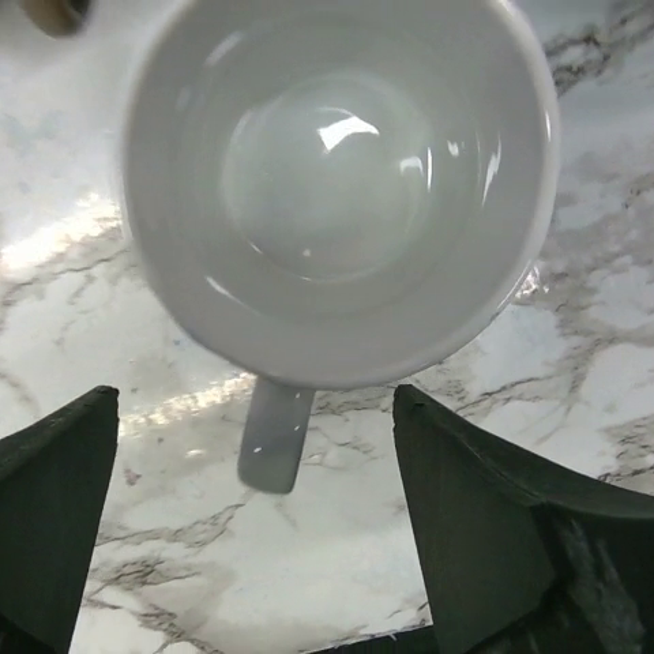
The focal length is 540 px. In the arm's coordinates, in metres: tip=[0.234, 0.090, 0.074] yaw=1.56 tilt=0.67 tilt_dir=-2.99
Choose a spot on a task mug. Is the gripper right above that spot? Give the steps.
Task mug: pixel (341, 191)
Going straight down, the gripper lands at: (280, 348)
Gap right in the picture ≈ 0.022 m
Gap up in the picture ≈ 0.058 m
Picture right, in the arm's axes = (cos(yaw), sin(yaw)) = (cos(1.56), sin(1.56)) = (0.011, 1.000)
Picture up, in the arm's axes = (-sin(yaw), cos(yaw)) = (-1.000, 0.011)
Move = gap right × picture right + gap up × picture up = 0.022 × (0.011, 1.000) + 0.058 × (-1.000, 0.011) = (-0.058, 0.023) m
New position = tip + move = (0.234, 0.090) + (-0.058, 0.023) = (0.176, 0.113) m
Distance to move = √((-0.058)² + 0.023²) = 0.062 m
Lined up (within 0.02 m)? 0.062 ≥ 0.02, so no
